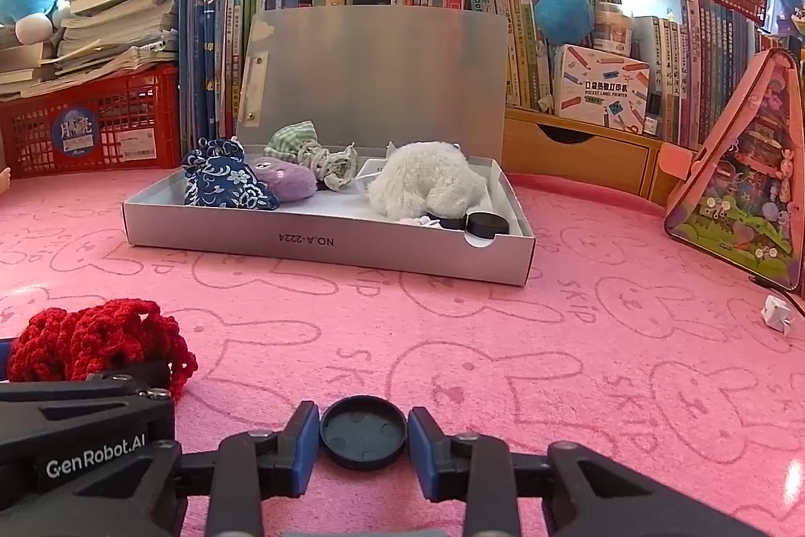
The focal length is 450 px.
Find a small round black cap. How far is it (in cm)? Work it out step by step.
Position in the image: (364, 433)
Endpoints: (363, 395), (363, 471)
Size in pixels = 471 - 395 = 76 px
True size: about 2.7 cm
Depth = focal length * true size / size in pixels = 450 * 2.7 / 76 = 16.0 cm
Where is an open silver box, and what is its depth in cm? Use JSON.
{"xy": [322, 242], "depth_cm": 28.4}
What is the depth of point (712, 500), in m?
0.133
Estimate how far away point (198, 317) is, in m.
0.235
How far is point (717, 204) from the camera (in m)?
0.348
